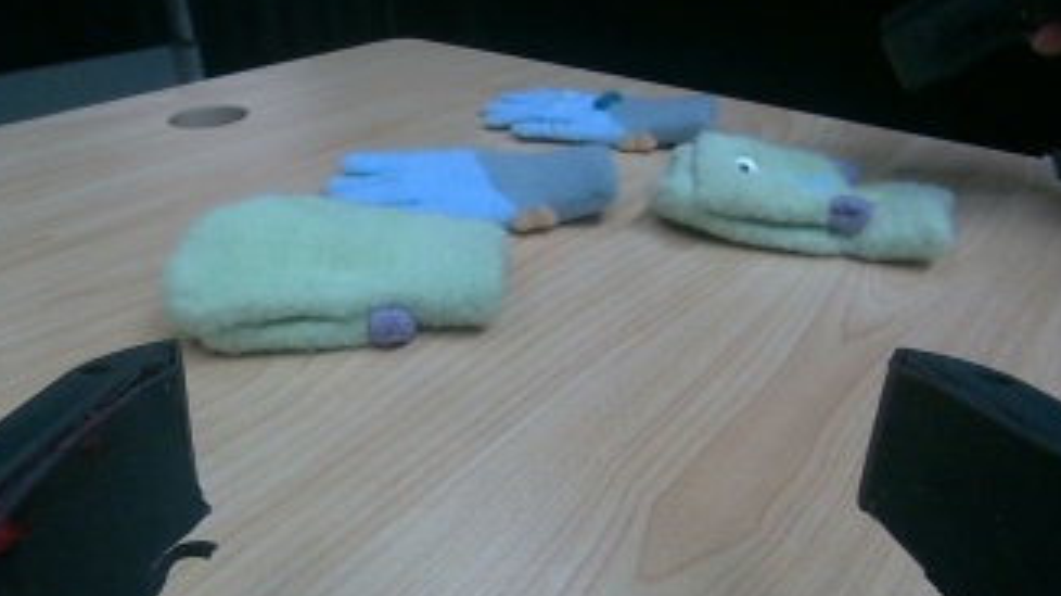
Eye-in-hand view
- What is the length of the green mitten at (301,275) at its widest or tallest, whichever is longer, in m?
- The actual length of the green mitten at (301,275) is close to 0.107 meters.
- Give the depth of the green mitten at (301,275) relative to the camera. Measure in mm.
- The distance from the camera to the green mitten at (301,275) is 229 millimeters.
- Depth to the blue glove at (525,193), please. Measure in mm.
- The blue glove at (525,193) is at a depth of 305 millimeters.
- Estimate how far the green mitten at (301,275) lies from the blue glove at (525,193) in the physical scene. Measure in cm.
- The distance separating the blue glove at (525,193) and the green mitten at (301,275) is roughly 11.8 centimeters.
